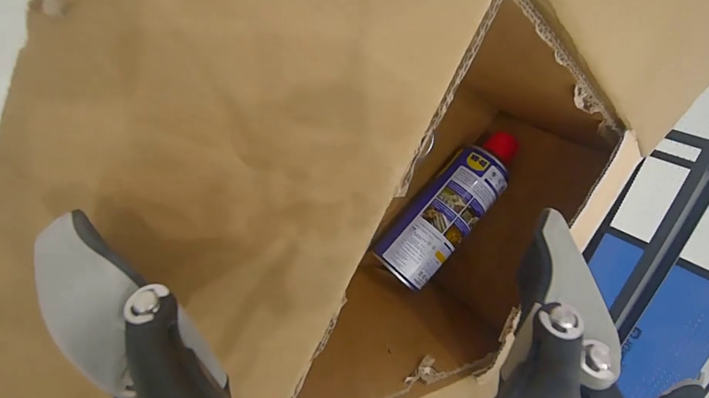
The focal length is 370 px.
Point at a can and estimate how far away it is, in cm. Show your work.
Position in the image: (440, 218)
Edges: (392, 272), (511, 135)
Size in the image = sqrt((511 - 392)^2 + (272 - 135)^2) = 181 px
Physical size: about 20.5 cm
Distance from the camera = focal length * physical size / size in the image = 370 * 20.5 / 181 = 41.9 cm
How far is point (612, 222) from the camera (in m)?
2.710
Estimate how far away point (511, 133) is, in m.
0.425
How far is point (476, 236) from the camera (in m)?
0.420
